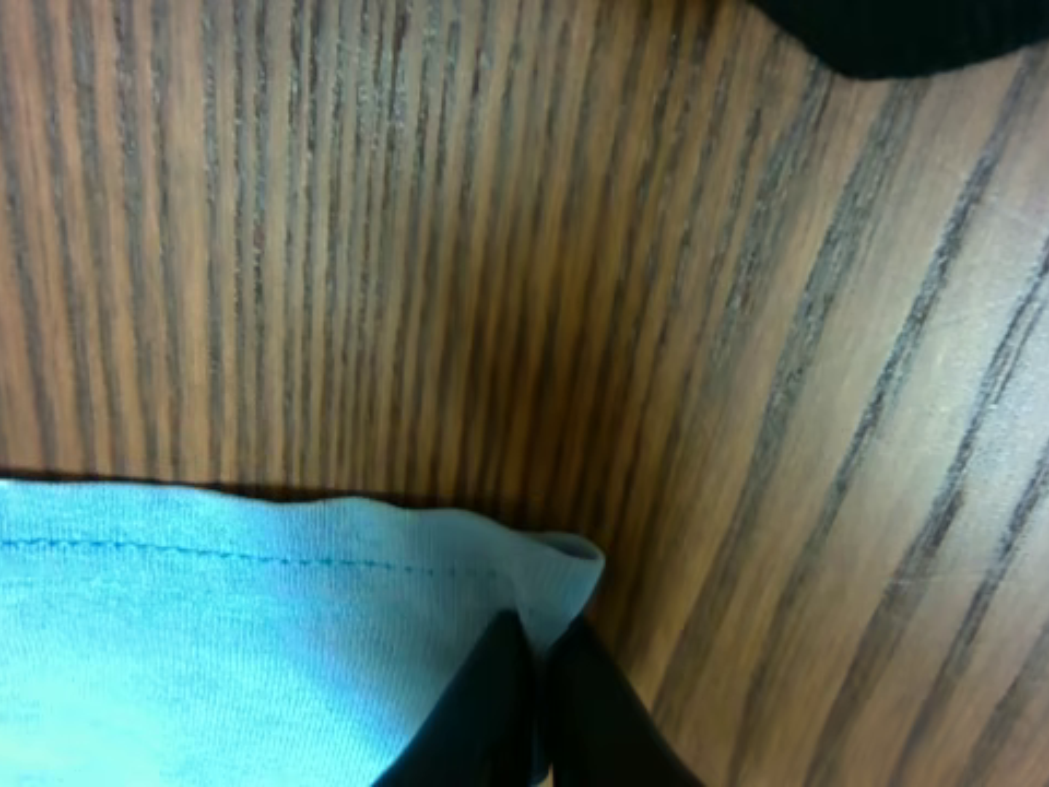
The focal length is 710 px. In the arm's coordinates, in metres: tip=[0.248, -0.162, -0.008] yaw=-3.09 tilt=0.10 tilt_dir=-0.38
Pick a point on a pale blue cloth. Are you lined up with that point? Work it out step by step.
Pale blue cloth: pixel (114, 632)
Going straight down, the gripper lands at: (537, 646)
Gap right in the picture ~ -0.061 m
Gap up in the picture ~ -0.004 m
Picture right, in the arm's axes = (cos(yaw), sin(yaw)) = (cos(-3.09), sin(-3.09)) = (-0.999, -0.052)
Picture up, in the arm's axes = (-sin(yaw), cos(yaw)) = (0.052, -0.999)
Move = gap right * picture right + gap up * picture up = -0.061 * (-0.999, -0.052) + (-0.004) * (0.052, -0.999) = (0.061, 0.007) m
New position = tip + move = (0.248, -0.162) + (0.061, 0.007) = (0.309, -0.155) m
Length of the move = sqrt(0.061**2 + 0.007**2) = 0.061 m
Lined up (within 0.02 m)? 0.061 >= 0.02, so no
